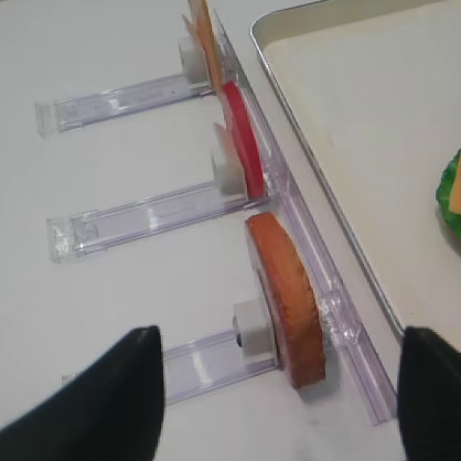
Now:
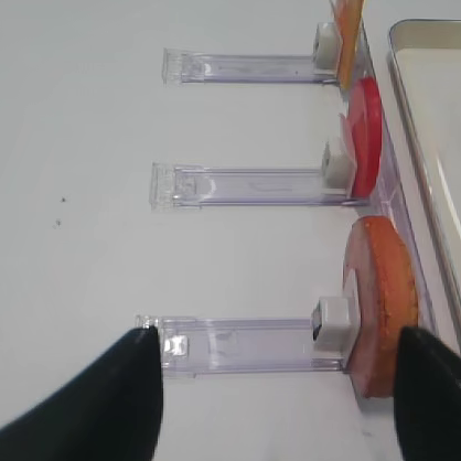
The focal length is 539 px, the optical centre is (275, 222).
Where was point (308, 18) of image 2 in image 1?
[172, 36]
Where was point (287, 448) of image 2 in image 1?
[239, 460]
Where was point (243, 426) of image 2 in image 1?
[192, 453]
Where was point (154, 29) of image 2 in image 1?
[21, 86]
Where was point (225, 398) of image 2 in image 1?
[169, 431]
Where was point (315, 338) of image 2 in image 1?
[241, 345]
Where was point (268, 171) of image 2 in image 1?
[165, 196]
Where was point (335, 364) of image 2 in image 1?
[269, 364]
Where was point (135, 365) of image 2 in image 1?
on the gripper
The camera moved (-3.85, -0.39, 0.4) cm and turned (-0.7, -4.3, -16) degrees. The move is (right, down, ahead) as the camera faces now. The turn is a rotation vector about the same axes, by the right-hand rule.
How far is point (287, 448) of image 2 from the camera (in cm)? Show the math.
Same point in image 1: (239, 460)
Lens distortion: small
Without the rotation = (239, 460) rotated by (0.7, 4.3, 16) degrees = (217, 437)
Disparity in x = 217 − 287 = -70 px
Pixels from centre = 217 − 275 = -58 px
Depth = (focal length × move right − pixels from centre × move ahead) / disparity = (539 × (-3.85) − (-58) × 0.4) / (-70) = (-2075.15 − (-23.2)) / (-70) = -2051.95 / (-70) = 29.3 cm
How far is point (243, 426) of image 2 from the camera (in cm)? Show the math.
Same point in image 1: (192, 453)
Lens distortion: small
Without the rotation = (192, 453) rotated by (0.7, 4.3, 16) degrees = (175, 417)
Disparity in x = 175 − 243 = -68 px
Pixels from centre = 175 − 275 = -100 px
Depth = (focal length × move right − pixels from centre × move ahead) / disparity = (539 × (-3.85) − (-100) × 0.4) / (-68) = (-2075.15 − (-40)) / (-68) = -2035.15 / (-68) = 29.9 cm
